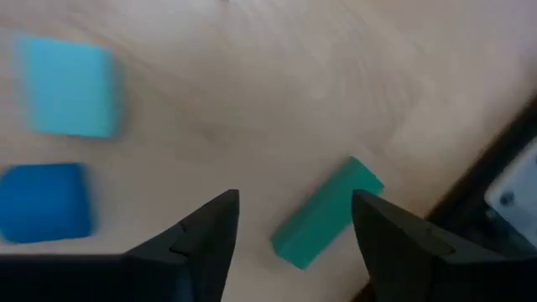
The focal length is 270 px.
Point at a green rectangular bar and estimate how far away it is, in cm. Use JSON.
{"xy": [326, 212], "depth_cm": 16.5}
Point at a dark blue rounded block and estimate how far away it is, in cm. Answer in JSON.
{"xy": [46, 201], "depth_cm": 12.2}
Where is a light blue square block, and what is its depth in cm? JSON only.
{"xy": [71, 86], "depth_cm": 10.7}
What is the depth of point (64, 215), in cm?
12.7
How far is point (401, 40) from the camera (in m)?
0.149
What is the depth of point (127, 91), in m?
0.127
